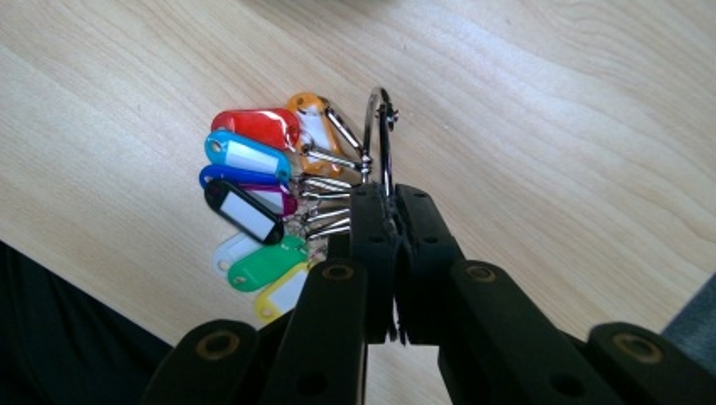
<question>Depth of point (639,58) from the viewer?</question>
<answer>19.7 cm.</answer>
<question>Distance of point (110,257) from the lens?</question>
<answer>20.5 cm.</answer>
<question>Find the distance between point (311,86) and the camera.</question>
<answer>19.4 cm.</answer>
